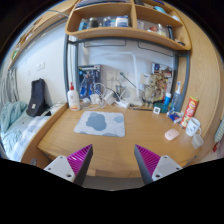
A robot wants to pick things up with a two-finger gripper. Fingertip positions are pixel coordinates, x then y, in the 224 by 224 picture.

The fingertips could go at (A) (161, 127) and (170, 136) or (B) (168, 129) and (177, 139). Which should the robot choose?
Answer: B

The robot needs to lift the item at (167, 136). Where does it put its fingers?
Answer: [[168, 129], [175, 140]]

